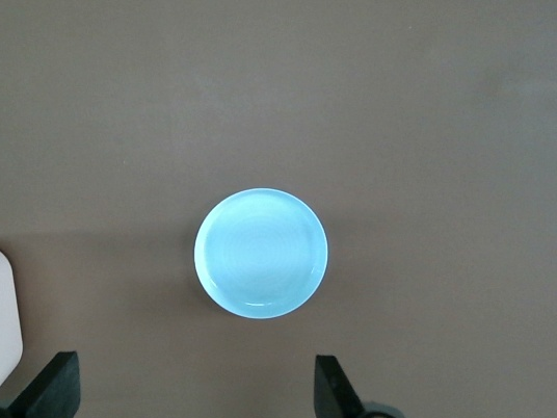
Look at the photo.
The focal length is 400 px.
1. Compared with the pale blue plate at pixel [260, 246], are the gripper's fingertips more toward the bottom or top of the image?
bottom
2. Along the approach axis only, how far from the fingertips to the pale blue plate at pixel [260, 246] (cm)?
40.7 cm
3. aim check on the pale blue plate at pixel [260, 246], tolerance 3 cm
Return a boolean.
false
